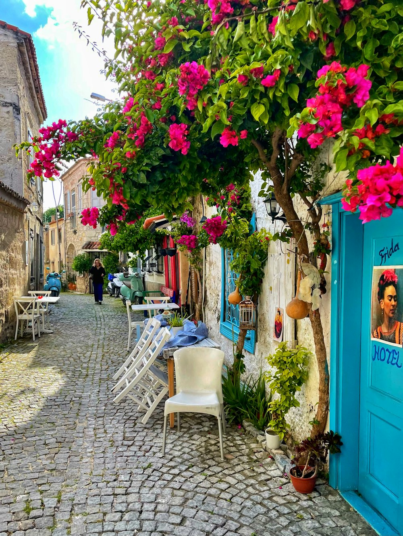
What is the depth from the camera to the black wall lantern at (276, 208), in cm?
381.4
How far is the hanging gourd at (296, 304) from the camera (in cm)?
312.7
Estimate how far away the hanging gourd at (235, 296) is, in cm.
492.2
